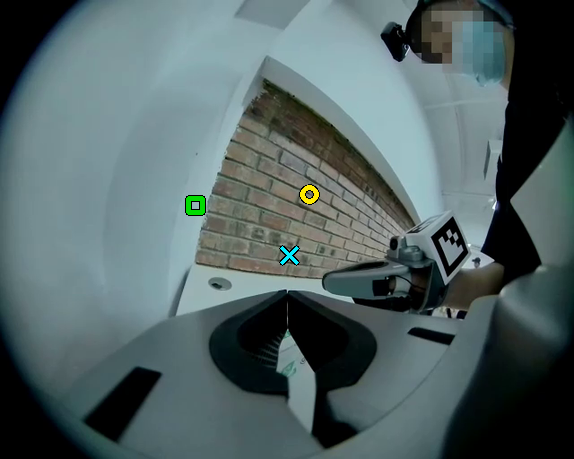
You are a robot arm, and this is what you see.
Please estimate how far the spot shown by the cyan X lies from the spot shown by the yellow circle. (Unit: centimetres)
About 26.7 cm.
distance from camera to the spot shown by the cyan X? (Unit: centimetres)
About 55.4 cm.
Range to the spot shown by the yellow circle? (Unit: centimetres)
About 54.7 cm.
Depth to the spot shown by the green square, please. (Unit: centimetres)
About 28.1 cm.
